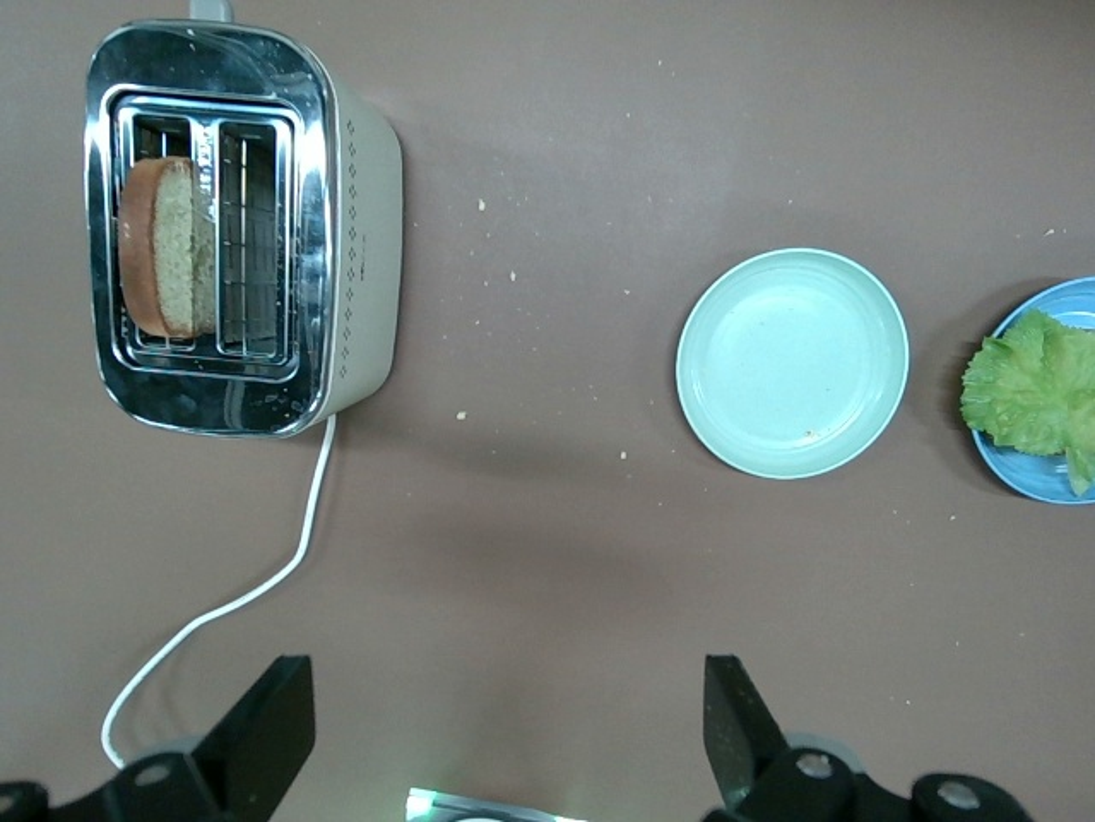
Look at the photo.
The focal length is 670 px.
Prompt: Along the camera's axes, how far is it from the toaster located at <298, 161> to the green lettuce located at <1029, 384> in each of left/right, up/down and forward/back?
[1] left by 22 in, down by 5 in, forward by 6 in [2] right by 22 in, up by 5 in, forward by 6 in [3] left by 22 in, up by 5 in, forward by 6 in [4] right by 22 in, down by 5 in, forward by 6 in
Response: 4

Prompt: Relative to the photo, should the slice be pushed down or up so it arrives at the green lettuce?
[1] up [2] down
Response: 2

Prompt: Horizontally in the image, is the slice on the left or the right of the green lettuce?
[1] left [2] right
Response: 1

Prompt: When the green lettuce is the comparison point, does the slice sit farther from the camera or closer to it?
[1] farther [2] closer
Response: 2

